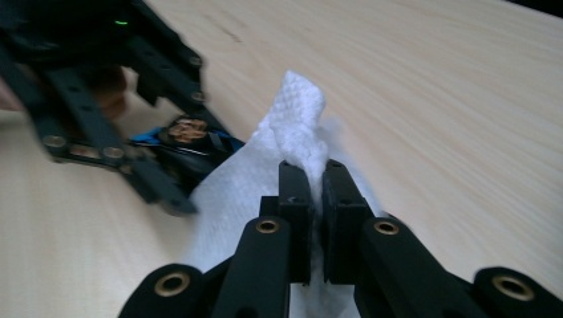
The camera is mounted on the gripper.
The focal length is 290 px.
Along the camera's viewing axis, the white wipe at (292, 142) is 10.1 cm out.
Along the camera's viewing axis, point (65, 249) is 17.6 cm out.
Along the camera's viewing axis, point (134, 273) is 16.5 cm out.
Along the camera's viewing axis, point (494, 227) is 17.7 cm out.
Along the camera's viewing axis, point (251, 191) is 10.8 cm out.
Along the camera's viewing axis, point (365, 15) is 36.7 cm out.
